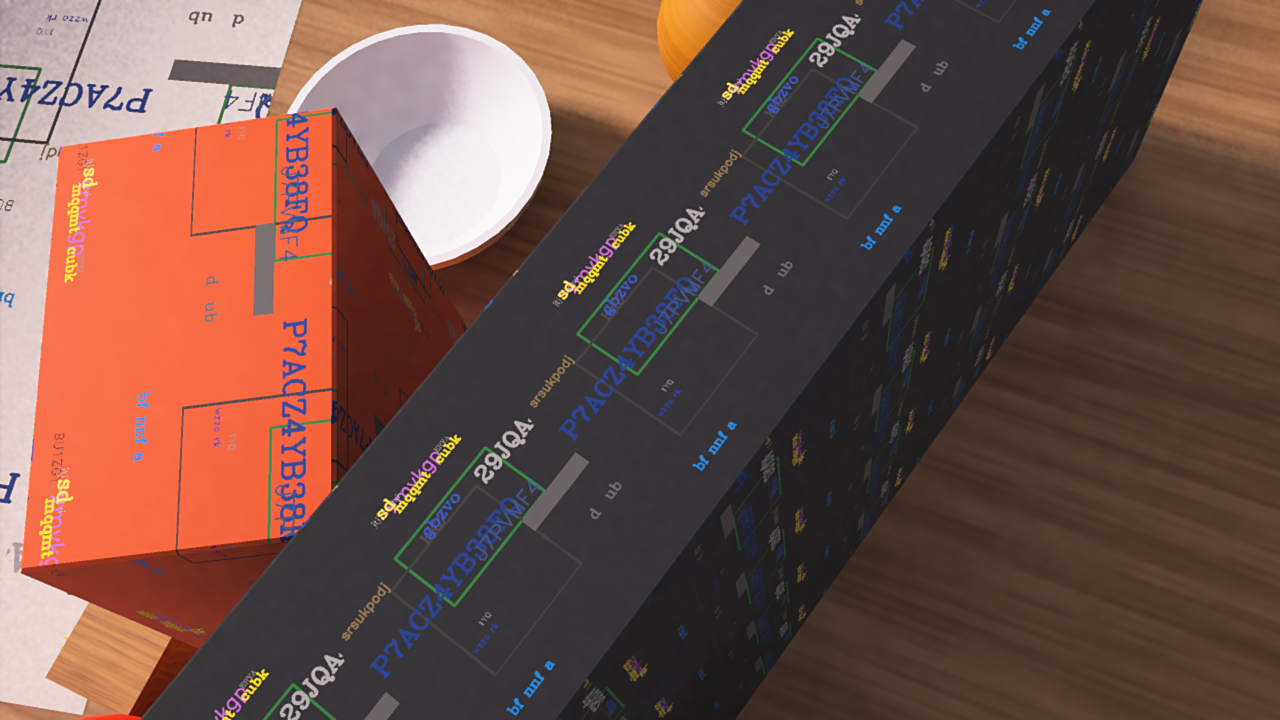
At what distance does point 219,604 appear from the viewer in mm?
298

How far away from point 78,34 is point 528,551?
1.293 feet

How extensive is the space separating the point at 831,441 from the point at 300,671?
4.50 inches

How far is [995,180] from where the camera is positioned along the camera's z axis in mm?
265

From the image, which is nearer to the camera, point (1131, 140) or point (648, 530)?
point (648, 530)

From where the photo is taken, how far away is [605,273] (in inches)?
9.57

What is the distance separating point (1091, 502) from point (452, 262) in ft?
0.703

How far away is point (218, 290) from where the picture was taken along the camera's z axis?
0.279 metres

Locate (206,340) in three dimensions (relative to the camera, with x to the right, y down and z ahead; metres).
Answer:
(-0.089, -0.004, 0.275)

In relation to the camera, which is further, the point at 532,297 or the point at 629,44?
the point at 629,44

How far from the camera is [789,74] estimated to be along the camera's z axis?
25.4 cm

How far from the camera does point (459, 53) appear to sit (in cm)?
47.2

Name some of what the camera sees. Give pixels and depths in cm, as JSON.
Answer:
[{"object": "bowl", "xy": [442, 130], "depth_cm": 48.4}]

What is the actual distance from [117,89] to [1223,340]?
0.405 meters

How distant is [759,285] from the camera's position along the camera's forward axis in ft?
0.783

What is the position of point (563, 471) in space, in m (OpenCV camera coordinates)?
(-0.013, 0.019, 0.230)

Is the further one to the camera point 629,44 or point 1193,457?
point 629,44

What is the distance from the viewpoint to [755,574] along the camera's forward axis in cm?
28.8
